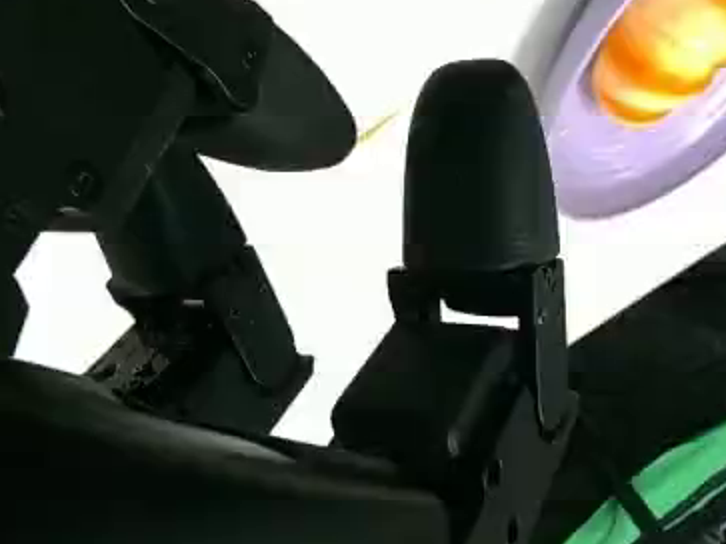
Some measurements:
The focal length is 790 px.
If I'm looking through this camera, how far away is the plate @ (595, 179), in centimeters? 39.5 centimeters
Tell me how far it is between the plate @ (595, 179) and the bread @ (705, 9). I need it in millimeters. 113 millimeters
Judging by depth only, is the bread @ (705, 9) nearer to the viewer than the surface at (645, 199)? Yes
